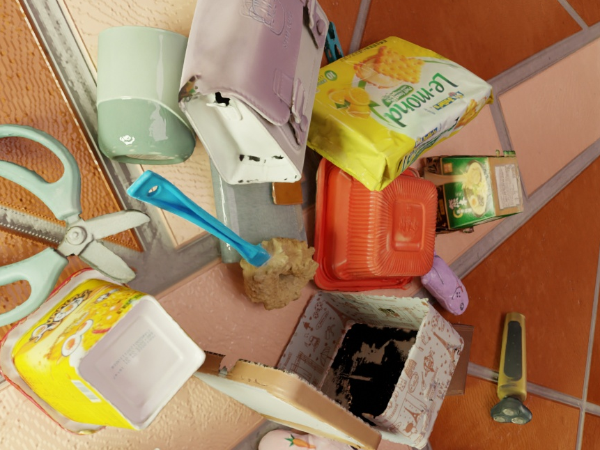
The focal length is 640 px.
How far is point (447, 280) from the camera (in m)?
0.86
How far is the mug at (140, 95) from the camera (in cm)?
57.8
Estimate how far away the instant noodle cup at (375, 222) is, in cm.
77.5
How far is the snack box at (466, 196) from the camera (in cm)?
87.8
